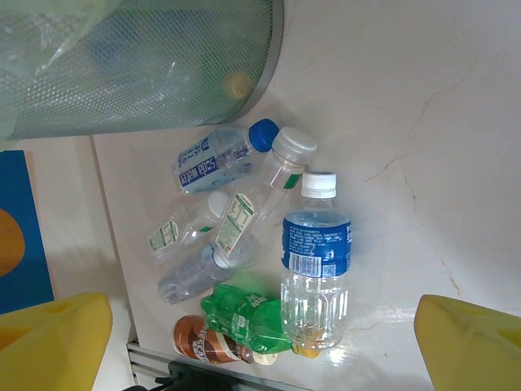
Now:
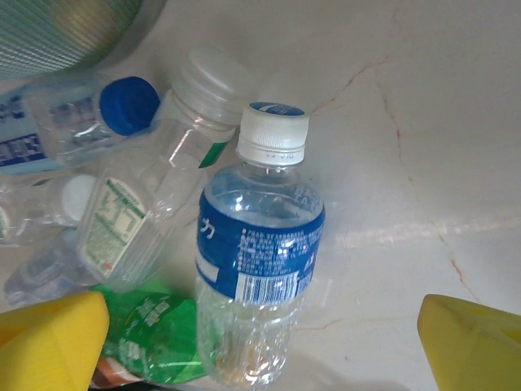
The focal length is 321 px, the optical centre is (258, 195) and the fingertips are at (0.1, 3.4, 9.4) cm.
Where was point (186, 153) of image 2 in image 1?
[277, 180]
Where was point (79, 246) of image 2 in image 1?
[214, 237]
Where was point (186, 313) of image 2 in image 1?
[276, 305]
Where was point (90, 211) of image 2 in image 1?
[224, 214]
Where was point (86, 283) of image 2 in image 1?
[215, 274]
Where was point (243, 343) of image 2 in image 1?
[310, 309]
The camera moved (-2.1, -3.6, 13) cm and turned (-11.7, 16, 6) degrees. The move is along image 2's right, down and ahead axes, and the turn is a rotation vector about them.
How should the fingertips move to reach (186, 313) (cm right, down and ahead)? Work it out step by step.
Same point in image 1: (276, 305)
Lens distortion: small
Corrected for the turn = (276, 305) rotated by (11.7, -16, -6) degrees = (194, 239)
Parallax in y = 239 − 313 = -74 px
Pixels from centre = 239 − 195 = 44 px
Depth = (focal length × move down − pixels from centre × move ahead) ÷ parallax = (321 × (-3.6) − 44 × 13) ÷ (-74) = (-1155.6 − 572) ÷ (-74) = -1727.6 ÷ (-74) = 23.3 cm
Right of the camera ≈ -5.4 cm
Down from the camera ≈ 8.6 cm
Offset = (right, down, depth) − fingertips = (-5.4, 8.6, 23.3) − (0.1, 3.4, 9.4) = (-5.5, 5.2, 13.9) cm
Between the fingers? no
